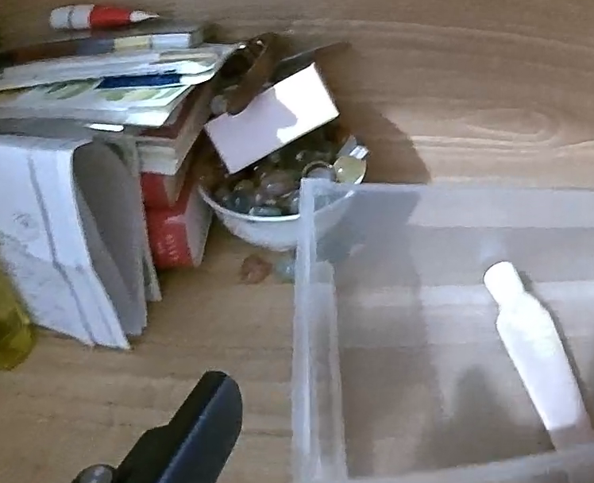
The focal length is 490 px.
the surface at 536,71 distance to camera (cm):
30.8
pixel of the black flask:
Black flask not found.
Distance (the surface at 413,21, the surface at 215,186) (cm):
16.7
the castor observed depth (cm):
Not in this picture.
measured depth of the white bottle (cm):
23.9
